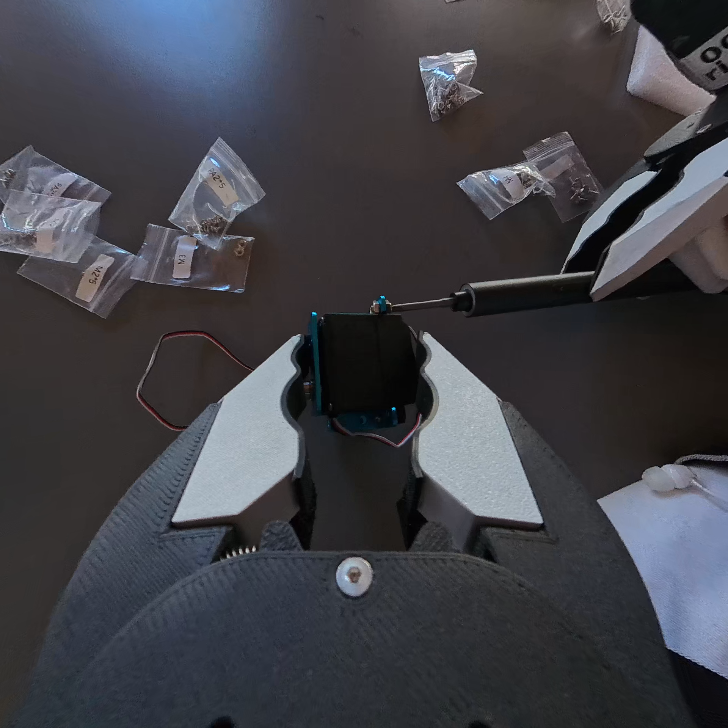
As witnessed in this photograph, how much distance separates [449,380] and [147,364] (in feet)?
0.56

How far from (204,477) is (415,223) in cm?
20.0

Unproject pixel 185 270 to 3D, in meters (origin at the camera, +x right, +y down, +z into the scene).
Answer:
(-0.110, -0.058, 0.189)

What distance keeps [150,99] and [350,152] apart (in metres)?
0.14

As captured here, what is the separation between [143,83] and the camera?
0.702 feet

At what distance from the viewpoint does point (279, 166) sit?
21.0 cm

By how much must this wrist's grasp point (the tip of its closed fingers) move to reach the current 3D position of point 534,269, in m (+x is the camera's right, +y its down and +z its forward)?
(0.119, -0.051, 0.058)

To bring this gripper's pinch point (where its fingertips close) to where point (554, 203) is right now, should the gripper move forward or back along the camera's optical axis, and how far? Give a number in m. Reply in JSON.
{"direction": "forward", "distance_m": 0.070}

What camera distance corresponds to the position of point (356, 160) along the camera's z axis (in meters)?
0.22

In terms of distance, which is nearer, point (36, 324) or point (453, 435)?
point (453, 435)

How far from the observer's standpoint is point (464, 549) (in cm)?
6.7

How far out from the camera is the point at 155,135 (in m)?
0.21

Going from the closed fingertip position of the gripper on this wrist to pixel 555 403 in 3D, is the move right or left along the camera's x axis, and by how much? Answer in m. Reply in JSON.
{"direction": "right", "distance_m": 0.121}

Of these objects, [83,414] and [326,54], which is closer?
[83,414]

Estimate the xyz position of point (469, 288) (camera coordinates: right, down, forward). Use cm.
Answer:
(5.1, -3.7, 14.9)

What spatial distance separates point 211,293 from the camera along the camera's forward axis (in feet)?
0.62

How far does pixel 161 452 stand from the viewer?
0.17m

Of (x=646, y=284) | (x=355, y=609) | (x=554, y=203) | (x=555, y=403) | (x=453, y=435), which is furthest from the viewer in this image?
(x=554, y=203)

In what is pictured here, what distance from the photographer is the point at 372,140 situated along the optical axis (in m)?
0.22

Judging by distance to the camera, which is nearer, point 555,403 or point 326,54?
point 555,403

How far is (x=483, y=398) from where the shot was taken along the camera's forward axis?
0.09 m

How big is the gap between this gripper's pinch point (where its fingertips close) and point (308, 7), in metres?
0.28

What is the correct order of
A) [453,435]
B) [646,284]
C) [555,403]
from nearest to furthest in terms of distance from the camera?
1. [453,435]
2. [646,284]
3. [555,403]

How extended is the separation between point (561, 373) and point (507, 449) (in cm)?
15.1

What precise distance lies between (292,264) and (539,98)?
240mm

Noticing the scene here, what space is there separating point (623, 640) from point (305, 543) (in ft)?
0.48

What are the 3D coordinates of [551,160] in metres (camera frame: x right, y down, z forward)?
(0.140, -0.153, 0.229)
